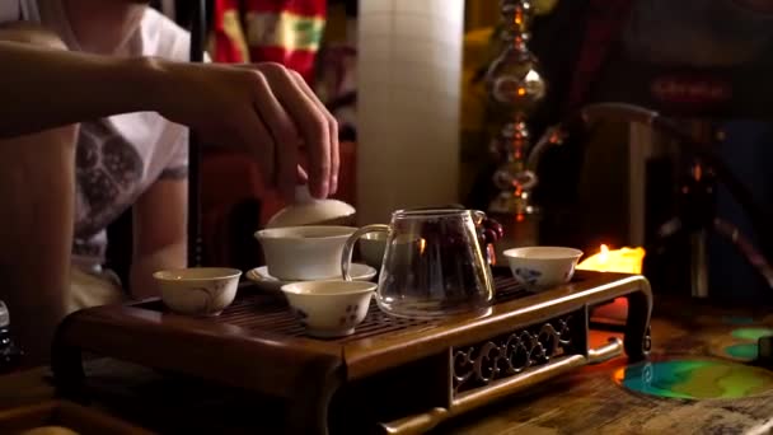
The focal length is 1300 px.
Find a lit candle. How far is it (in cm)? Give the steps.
Pixel: (614, 261)
Edge pixels: (577, 265), (643, 258)
Apparent size = √((643 - 577)² + (265 - 258)²) = 66 px
True size ≈ 8.0 cm
Distance = focal length × true size / apparent size = 1300 × 8.0 / 66 = 157.6 cm
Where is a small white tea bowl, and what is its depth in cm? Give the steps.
Pixel: (304, 251)
Edge pixels: (263, 253), (342, 248)
Apparent size = √((342 - 263)² + (253 - 248)²) = 79 px
True size ≈ 7.1 cm
Distance = focal length × true size / apparent size = 1300 × 7.1 / 79 = 116.8 cm
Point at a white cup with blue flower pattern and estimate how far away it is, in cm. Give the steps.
Pixel: (329, 305)
Edge pixels: (290, 305), (369, 305)
Apparent size = 369 - 290 = 79 px
True size ≈ 6.2 cm
Distance = focal length × true size / apparent size = 1300 × 6.2 / 79 = 102.0 cm
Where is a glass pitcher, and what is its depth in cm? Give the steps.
Pixel: (430, 263)
Edge pixels: (343, 252), (490, 271)
Apparent size = √((490 - 343)² + (271 - 252)²) = 148 px
True size ≈ 12.4 cm
Distance = focal length × true size / apparent size = 1300 × 12.4 / 148 = 108.9 cm
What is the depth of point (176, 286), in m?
1.102
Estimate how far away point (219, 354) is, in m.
1.007
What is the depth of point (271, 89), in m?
1.158
